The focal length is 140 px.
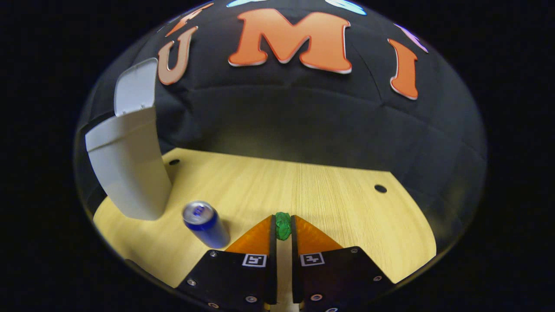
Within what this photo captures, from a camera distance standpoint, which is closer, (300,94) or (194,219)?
(194,219)

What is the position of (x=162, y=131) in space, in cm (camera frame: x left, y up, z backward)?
(58.8, 15.9, -51.4)

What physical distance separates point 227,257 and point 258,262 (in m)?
0.020

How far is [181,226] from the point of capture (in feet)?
0.751

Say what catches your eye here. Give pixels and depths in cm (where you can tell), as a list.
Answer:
- green paper (283, 225): 12.6 cm
- desk (338, 190): 38.4 cm
- can (204, 223): 15.9 cm
- bin (128, 173)

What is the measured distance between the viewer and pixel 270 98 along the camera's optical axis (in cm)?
37.6

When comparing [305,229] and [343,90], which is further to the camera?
[343,90]

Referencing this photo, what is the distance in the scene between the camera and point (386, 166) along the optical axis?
452 mm

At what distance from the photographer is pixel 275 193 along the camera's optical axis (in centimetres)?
37.1

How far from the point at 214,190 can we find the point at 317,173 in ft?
1.108

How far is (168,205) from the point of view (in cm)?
27.6

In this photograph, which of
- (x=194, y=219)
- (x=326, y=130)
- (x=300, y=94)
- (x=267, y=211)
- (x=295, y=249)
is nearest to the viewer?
(x=295, y=249)

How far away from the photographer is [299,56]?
0.913ft

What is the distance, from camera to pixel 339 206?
0.329 meters

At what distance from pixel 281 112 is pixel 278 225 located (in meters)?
0.362

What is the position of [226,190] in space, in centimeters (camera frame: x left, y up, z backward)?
(14.5, -9.9, -37.1)

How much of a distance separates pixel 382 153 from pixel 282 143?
388 millimetres

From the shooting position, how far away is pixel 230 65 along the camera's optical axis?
31.4 centimetres
